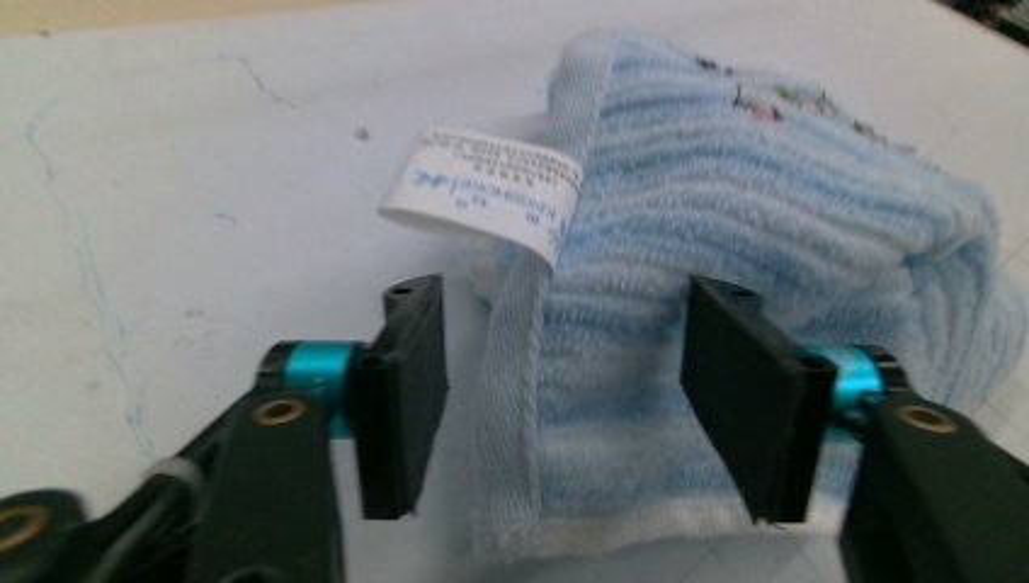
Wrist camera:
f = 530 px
depth reading for the towel seen at column 748, row 190 - 102mm.
the small white label seen at column 486, row 185 len - 34mm.
